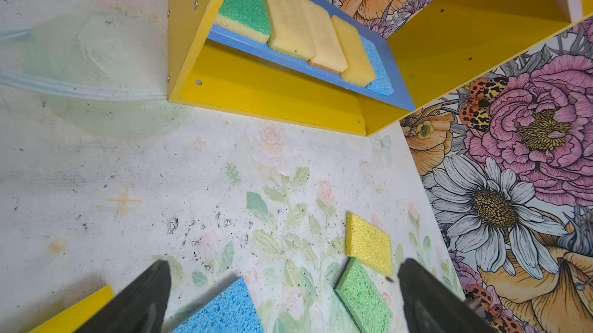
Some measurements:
Operator: Suppose the lens is sharp at the distance of the blue sponge located at column 223, row 330. Is the yellow sponge located at column 368, row 242 blurry from being in front of the focus or behind the focus?
Robot: Behind the focus.
Operator: In a horizontally mirrored copy of this shot, the green-topped sponge located at column 365, row 304 sits on which side of the blue sponge located at column 223, row 330, left or right?
Robot: Left.
Operator: To approach the yellow sponge located at column 368, row 242 from its side facing away from the gripper, should you come in from the left or right, in the camera's view?
Robot: Right.
Operator: Camera's view: is leftward or rightward the way to push the green-topped sponge located at column 365, row 304 so it ends up touching the blue sponge located at column 223, row 330?
Robot: Leftward.
Operator: If depth keying removed only the more distant of the blue sponge located at column 223, row 330 and the pale tan sponge located at column 358, row 74, would the pale tan sponge located at column 358, row 74 stay in the picture?
Robot: No.
